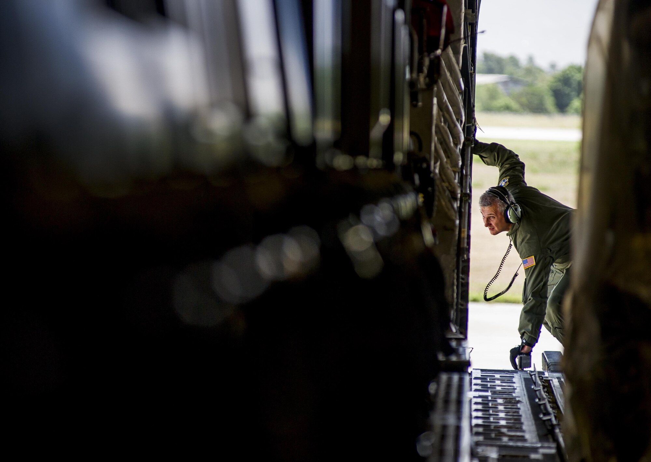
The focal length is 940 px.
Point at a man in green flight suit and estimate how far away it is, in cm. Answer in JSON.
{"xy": [530, 242], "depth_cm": 462.5}
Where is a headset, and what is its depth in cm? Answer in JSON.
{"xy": [509, 218], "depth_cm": 469.4}
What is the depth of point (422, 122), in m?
3.818
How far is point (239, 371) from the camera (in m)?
2.128
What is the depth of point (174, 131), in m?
2.152
